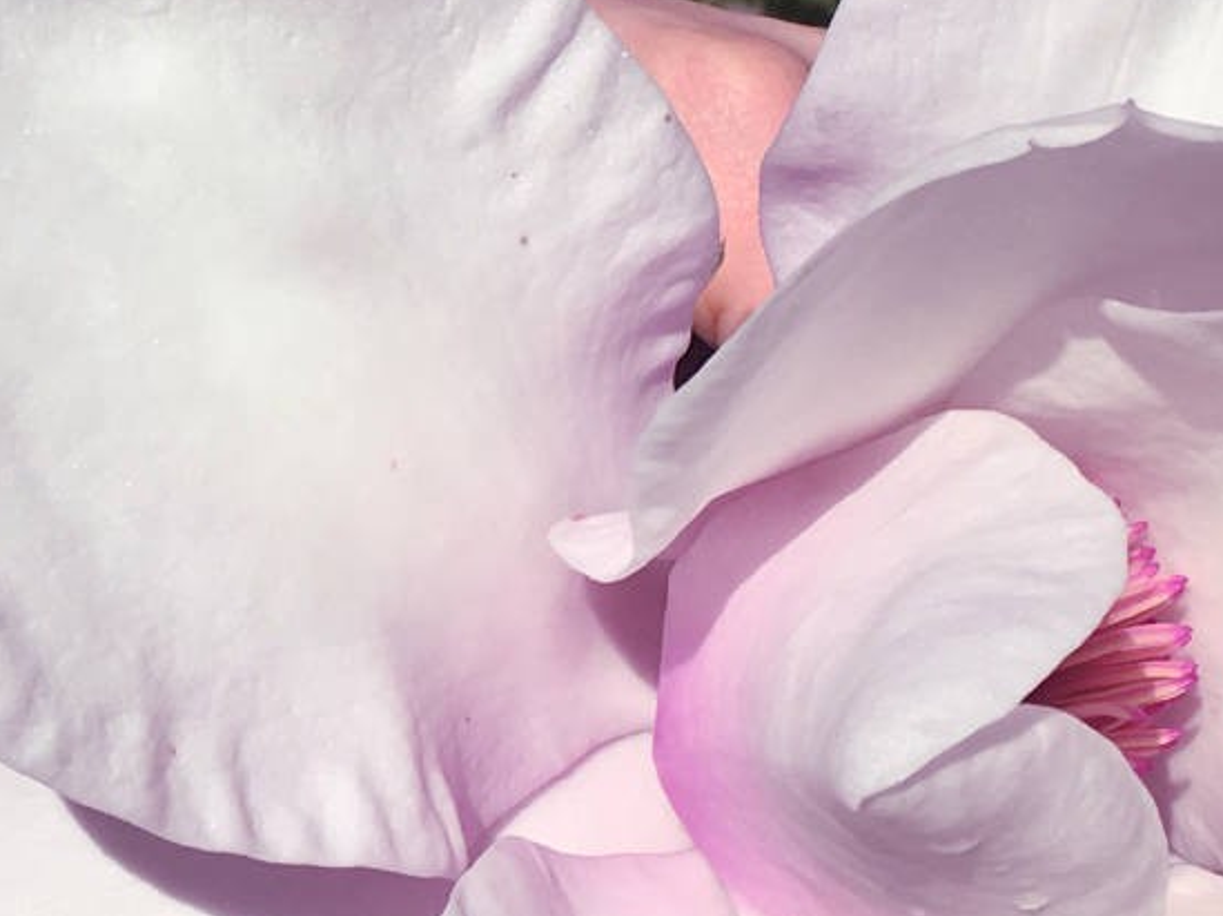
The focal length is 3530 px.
Measured from the camera, the flower center @ x=1130, y=660 is 40 centimetres away.
The camera sees the spot at x=393, y=232 at a depth of 36 centimetres.
Looking through the camera, the pale pink petal @ x=992, y=286 is about 35 centimetres away.
The spot at x=288, y=912 sits 38 centimetres from the camera.
From the lens, the spot at x=357, y=14 is about 35 centimetres away.
The real-world distance between the flower center @ x=1130, y=660 and the pale pink petal @ x=992, y=286 is approximately 6 centimetres.
